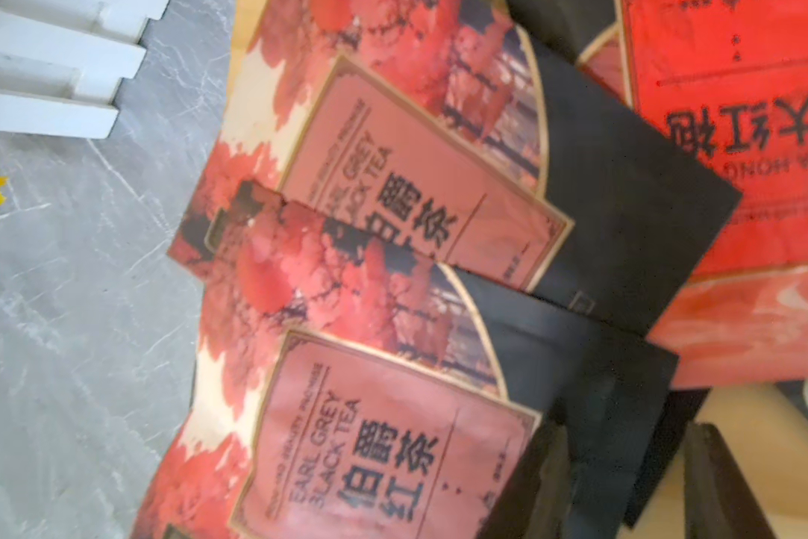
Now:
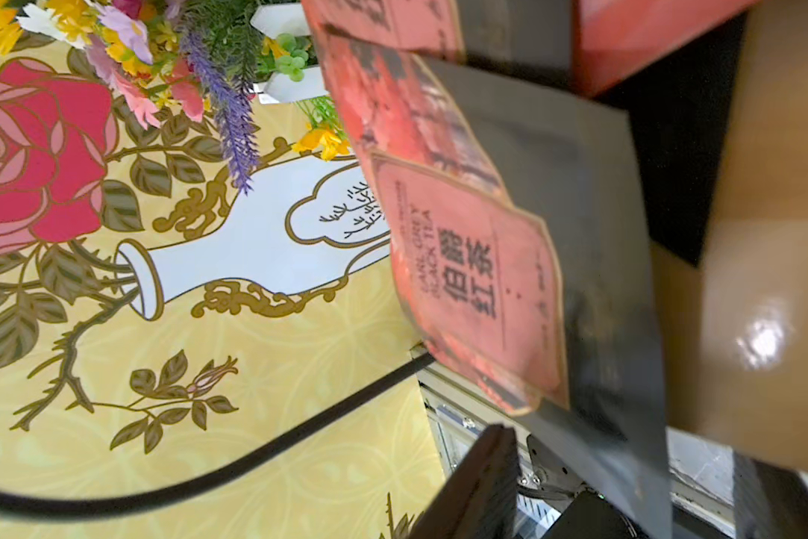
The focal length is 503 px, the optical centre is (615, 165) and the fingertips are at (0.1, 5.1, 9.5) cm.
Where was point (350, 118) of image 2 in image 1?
[271, 284]
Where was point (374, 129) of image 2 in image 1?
[311, 305]
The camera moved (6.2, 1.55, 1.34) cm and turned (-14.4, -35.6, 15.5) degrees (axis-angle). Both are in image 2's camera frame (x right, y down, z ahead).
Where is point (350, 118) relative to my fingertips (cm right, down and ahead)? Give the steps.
Same point in image 1: (271, 284)
Lens distortion: small
Corrected for the turn = (271, 284) rotated by (14.4, 35.6, -15.5) degrees = (647, 177)
Parallax in x = 647 - 350 = 297 px
Pixels from centre = 647 - 615 = 32 px
Depth = (focal length * move right - pixels from centre * move ahead) / parallax = (503 * 6.2 - 32 * 1.34) / 297 = (3118.6 - 42.88) / 297 = 3075.72 / 297 = 10.4 cm
Right of the camera = (x - centre x) * depth / focal length = (350 - 615) * 10.4 / 503 = -5.5 cm
Down from the camera = (y - centre y) * depth / focal length = (118 - 165) * 10.4 / 503 = -1.0 cm
Offset = (right, down, depth) - fingertips = (-5.5, -1.0, 10.4) - (0.1, 5.1, 9.5) = (-5.6, -6.1, 0.9) cm
Would the fingertips close on that exact spot? no
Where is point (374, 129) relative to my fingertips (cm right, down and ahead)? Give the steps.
Same point in image 1: (311, 305)
Lens distortion: small
Corrected for the turn = (311, 305) rotated by (14.4, 35.6, -15.5) degrees = (680, 188)
Parallax in x = 680 - 374 = 306 px
Pixels from centre = 680 - 615 = 65 px
Depth = (focal length * move right - pixels from centre * move ahead) / parallax = (503 * 6.2 - 65 * 1.34) / 306 = (3118.6 - 87.1) / 306 = 3031.5 / 306 = 9.9 cm
Right of the camera = (x - centre x) * depth / focal length = (374 - 615) * 9.9 / 503 = -4.7 cm
Down from the camera = (y - centre y) * depth / focal length = (129 - 165) * 9.9 / 503 = -0.7 cm
Offset = (right, down, depth) - fingertips = (-4.7, -0.7, 9.9) - (0.1, 5.1, 9.5) = (-4.8, -5.8, 0.4) cm
Would the fingertips close on that exact spot? no
